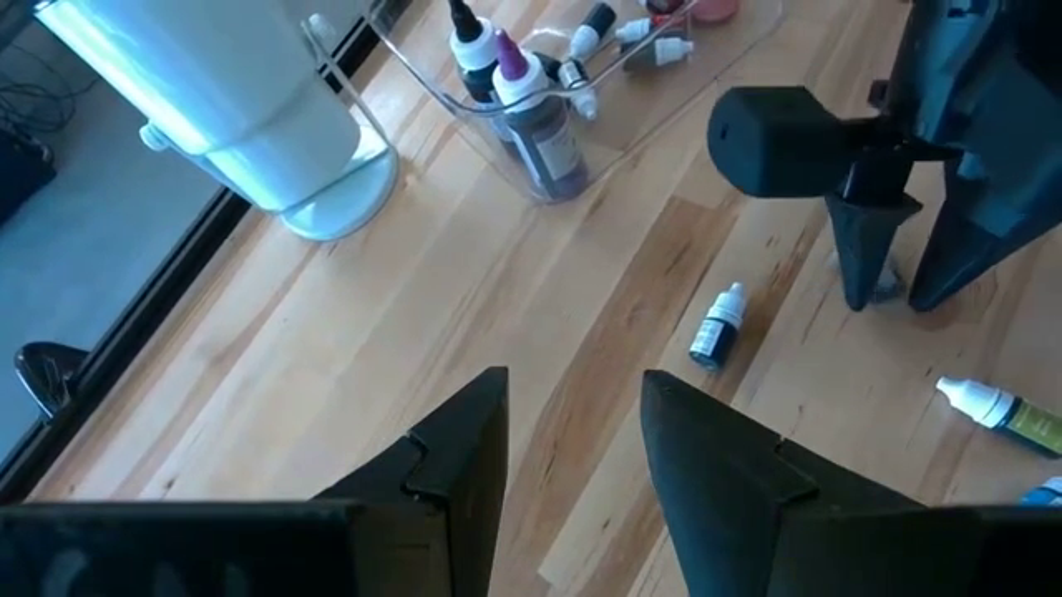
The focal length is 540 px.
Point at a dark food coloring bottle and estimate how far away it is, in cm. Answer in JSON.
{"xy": [717, 334], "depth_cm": 28.3}
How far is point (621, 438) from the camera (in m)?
0.29
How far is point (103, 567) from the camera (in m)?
0.04
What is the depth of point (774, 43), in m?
0.37
